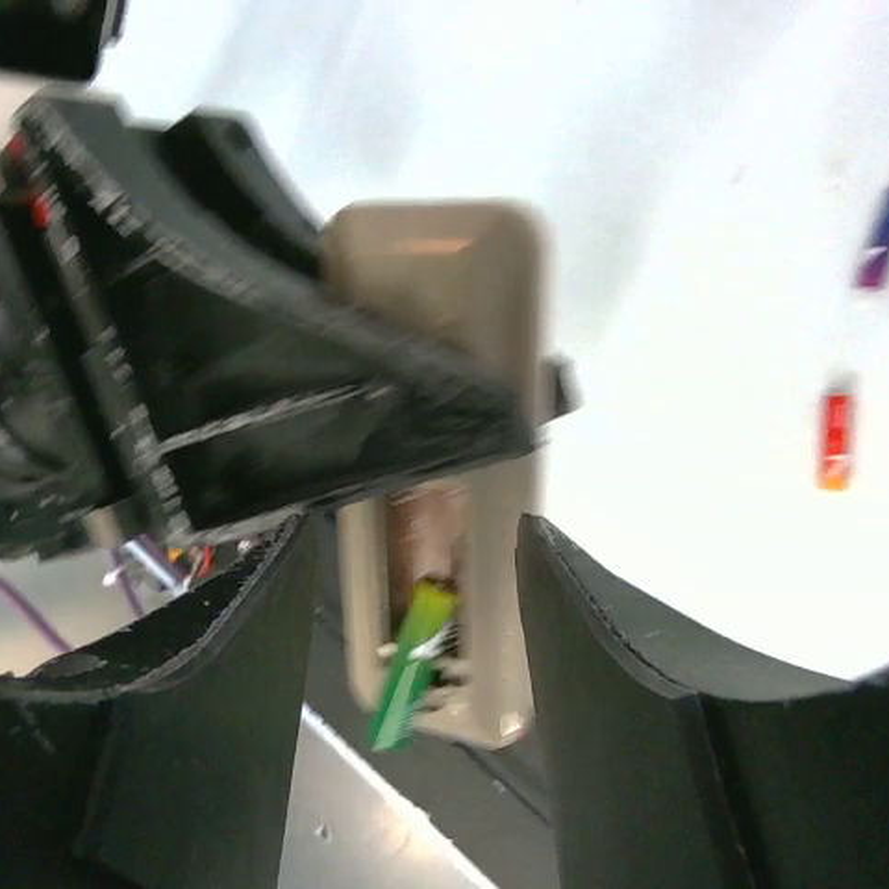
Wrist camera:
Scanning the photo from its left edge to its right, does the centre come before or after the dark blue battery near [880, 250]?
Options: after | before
before
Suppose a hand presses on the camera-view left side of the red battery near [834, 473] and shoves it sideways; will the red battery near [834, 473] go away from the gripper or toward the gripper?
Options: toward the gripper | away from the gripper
away from the gripper
